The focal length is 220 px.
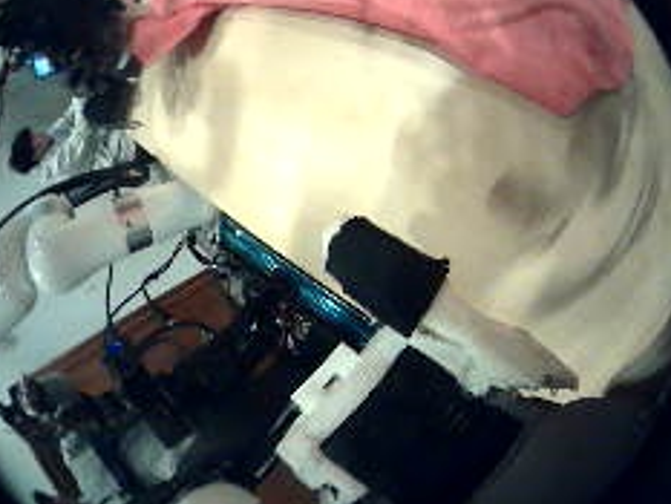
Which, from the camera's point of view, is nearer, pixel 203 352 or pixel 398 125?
pixel 398 125

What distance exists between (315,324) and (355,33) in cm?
36.7

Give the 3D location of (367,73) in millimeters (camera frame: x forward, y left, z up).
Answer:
(117, -25, 118)

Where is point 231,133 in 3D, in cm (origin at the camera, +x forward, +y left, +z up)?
(19.7, 11.1, 12.8)

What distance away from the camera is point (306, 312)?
35.6cm

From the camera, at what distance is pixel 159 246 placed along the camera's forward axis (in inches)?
60.11

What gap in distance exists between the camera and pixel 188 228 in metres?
0.325

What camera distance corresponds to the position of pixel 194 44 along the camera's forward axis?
156mm

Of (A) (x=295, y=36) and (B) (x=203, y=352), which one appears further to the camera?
(B) (x=203, y=352)

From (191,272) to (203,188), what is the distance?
1.596m

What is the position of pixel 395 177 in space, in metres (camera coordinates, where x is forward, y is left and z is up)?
(0.145, -0.043, 0.051)

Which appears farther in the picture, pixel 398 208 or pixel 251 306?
pixel 251 306

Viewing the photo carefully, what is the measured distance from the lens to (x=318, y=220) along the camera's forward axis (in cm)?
19.5

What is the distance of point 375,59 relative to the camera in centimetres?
10.9

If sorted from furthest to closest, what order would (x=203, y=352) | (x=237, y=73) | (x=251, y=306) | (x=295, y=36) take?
(x=251, y=306) > (x=203, y=352) > (x=237, y=73) > (x=295, y=36)

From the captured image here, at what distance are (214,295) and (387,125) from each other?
1727 mm

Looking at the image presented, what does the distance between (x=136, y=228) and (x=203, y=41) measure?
0.895 feet

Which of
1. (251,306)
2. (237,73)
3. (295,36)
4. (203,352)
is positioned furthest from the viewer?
(251,306)

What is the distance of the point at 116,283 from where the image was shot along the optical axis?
1.095m

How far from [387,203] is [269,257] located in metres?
0.236

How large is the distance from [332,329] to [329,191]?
0.236 metres

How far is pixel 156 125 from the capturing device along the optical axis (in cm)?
26.8

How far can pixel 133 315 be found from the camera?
1.048m
